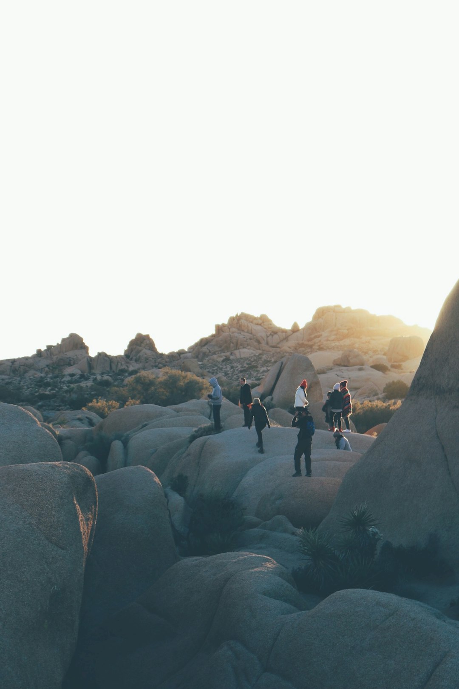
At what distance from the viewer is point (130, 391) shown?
167 feet

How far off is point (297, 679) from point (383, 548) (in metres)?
4.95

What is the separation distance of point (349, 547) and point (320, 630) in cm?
448

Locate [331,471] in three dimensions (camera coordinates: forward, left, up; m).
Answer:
(17.98, -2.86, -3.53)

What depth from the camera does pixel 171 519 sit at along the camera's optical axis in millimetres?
17875

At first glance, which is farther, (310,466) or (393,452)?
(310,466)

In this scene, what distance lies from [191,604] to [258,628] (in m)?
1.94

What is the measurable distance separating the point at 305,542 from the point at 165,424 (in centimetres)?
1930

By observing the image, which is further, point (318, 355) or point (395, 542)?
point (318, 355)

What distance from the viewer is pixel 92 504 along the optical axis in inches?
416

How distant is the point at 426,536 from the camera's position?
11.7 m

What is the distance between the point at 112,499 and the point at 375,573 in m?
5.11

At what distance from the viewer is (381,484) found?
13047mm

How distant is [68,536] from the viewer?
30.0ft

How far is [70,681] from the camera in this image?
31.1ft

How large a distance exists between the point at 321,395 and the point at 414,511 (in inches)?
918

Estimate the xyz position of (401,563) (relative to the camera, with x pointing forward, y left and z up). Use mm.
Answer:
(11375, -3038, -3871)

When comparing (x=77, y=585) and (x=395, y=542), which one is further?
(x=395, y=542)

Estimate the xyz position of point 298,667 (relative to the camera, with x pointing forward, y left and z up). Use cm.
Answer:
(743, -80, -373)

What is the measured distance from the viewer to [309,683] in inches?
286

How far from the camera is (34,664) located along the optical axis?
308 inches

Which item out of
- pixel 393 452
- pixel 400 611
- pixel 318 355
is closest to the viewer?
pixel 400 611

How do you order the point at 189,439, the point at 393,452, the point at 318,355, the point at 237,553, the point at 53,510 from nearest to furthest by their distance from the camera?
1. the point at 53,510
2. the point at 237,553
3. the point at 393,452
4. the point at 189,439
5. the point at 318,355
